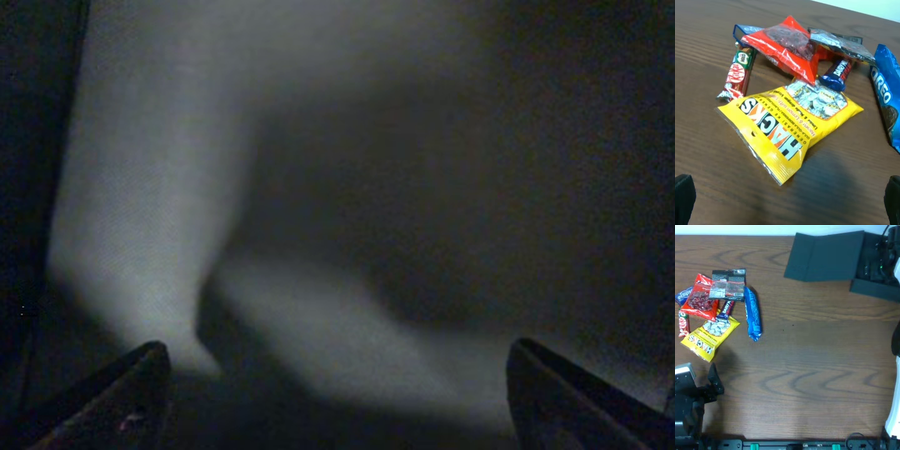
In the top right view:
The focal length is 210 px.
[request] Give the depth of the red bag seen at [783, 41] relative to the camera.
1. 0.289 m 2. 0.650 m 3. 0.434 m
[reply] 1
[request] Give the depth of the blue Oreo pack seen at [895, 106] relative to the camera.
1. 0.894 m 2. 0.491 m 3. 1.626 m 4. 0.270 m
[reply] 4
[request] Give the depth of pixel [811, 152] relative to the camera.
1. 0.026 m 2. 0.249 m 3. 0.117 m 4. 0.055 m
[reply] 2
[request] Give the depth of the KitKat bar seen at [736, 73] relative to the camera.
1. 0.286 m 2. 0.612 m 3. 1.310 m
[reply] 1
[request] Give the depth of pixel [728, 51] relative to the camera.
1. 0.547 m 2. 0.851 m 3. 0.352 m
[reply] 3
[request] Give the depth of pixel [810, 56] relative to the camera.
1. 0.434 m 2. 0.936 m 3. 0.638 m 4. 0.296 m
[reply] 4
